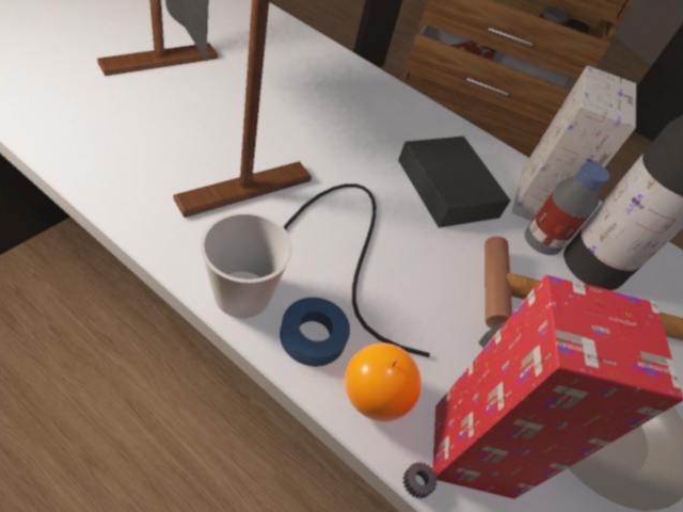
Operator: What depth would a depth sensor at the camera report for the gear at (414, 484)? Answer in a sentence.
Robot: Along the camera's viewing axis, the gear at (414, 484) is 42.3 centimeters out.
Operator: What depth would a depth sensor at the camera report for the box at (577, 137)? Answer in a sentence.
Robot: Along the camera's viewing axis, the box at (577, 137) is 57.4 centimeters out.
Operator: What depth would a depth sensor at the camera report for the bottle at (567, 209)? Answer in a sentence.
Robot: Along the camera's viewing axis, the bottle at (567, 209) is 58.5 centimeters out.
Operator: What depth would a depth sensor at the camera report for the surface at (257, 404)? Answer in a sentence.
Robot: Along the camera's viewing axis, the surface at (257, 404) is 128.6 centimeters out.
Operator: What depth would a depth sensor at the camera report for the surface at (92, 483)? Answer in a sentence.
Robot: Along the camera's viewing axis, the surface at (92, 483) is 110.4 centimeters out.
